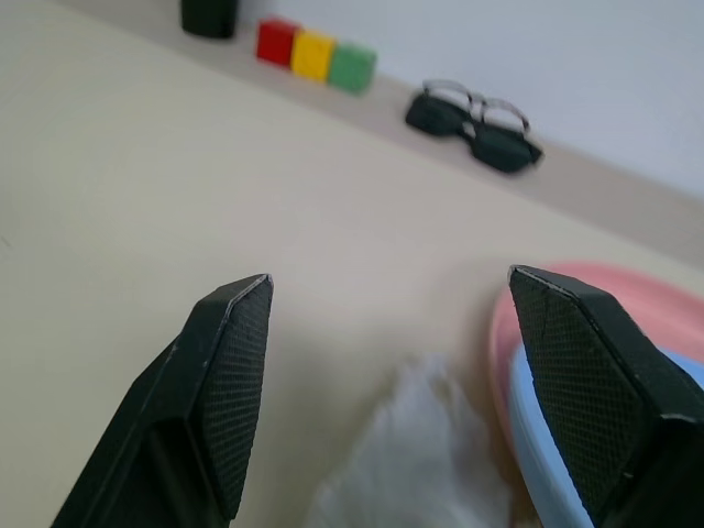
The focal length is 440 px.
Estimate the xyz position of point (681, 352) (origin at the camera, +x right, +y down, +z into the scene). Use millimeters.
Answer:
(189, 52, 247)

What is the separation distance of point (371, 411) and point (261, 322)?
0.094 metres

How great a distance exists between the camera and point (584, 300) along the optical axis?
7.5 cm

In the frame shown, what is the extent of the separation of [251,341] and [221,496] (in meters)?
0.027

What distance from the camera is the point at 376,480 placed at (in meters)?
0.147

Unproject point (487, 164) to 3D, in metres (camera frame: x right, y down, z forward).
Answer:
(0.141, -0.098, 0.440)

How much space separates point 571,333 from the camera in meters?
0.075

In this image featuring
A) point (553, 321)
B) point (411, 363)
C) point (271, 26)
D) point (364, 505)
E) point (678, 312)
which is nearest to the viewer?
point (553, 321)

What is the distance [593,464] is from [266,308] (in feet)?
0.225

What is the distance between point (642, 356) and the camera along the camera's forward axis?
6.4 centimetres

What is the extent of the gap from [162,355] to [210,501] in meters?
0.023

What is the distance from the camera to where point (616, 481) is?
0.207 ft

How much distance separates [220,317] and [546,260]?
0.294m

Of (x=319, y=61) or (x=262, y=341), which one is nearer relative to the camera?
(x=262, y=341)

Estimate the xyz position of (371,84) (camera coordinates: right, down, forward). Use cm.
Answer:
(2.9, -22.1, 54.4)

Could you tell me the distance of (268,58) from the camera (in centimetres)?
49.8

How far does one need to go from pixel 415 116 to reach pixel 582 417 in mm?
436

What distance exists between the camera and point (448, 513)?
0.438 ft

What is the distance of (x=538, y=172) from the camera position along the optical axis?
1.553 ft

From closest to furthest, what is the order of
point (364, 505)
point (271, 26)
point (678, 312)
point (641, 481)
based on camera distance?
1. point (641, 481)
2. point (364, 505)
3. point (678, 312)
4. point (271, 26)

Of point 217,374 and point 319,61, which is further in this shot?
point 319,61

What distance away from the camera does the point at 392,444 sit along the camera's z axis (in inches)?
6.22

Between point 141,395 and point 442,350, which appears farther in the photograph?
point 442,350
